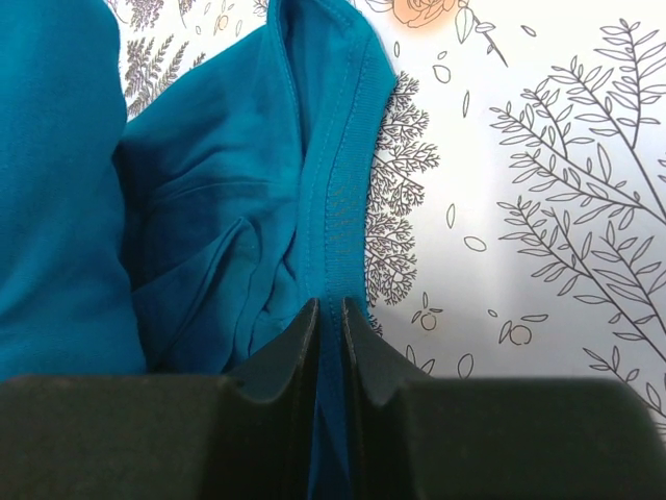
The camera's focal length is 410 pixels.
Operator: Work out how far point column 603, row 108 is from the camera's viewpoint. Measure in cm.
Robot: 11.1 centimetres
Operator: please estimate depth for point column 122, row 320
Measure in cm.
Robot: 16.0 centimetres
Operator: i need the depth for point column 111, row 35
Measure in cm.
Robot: 14.0 centimetres
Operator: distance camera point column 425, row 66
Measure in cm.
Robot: 14.2 centimetres
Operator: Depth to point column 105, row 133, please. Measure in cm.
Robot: 13.9 centimetres
